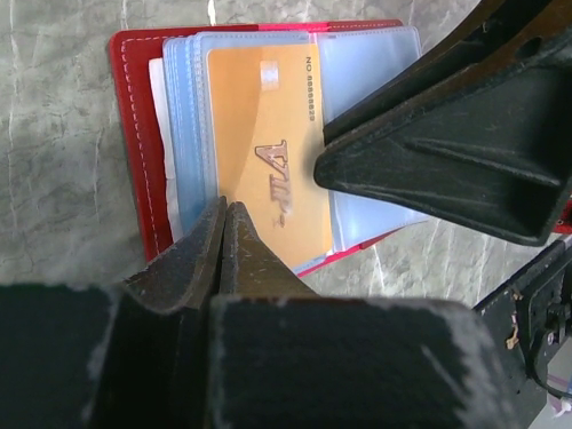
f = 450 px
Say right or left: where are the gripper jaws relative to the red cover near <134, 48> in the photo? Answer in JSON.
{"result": "right"}

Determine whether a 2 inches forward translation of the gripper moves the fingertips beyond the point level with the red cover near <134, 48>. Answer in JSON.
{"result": true}

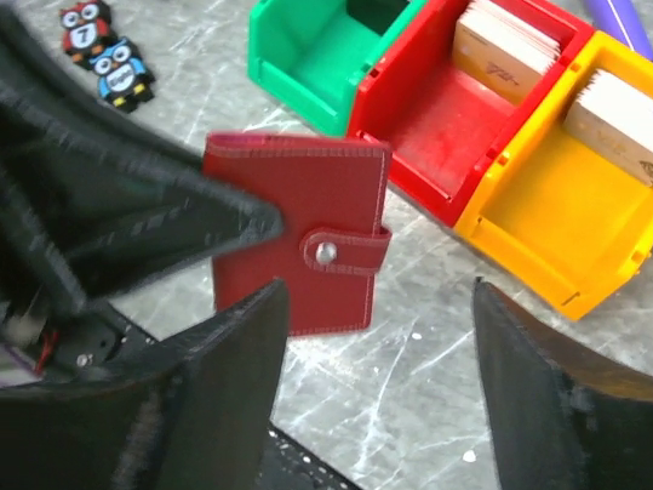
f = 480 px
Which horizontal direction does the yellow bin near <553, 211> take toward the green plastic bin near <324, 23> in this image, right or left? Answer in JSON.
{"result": "left"}

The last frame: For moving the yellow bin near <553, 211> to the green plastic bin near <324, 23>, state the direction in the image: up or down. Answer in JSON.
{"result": "up"}

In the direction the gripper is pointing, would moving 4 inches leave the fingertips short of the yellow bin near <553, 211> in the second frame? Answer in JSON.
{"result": true}

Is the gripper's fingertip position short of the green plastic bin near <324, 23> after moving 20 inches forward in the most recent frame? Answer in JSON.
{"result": false}

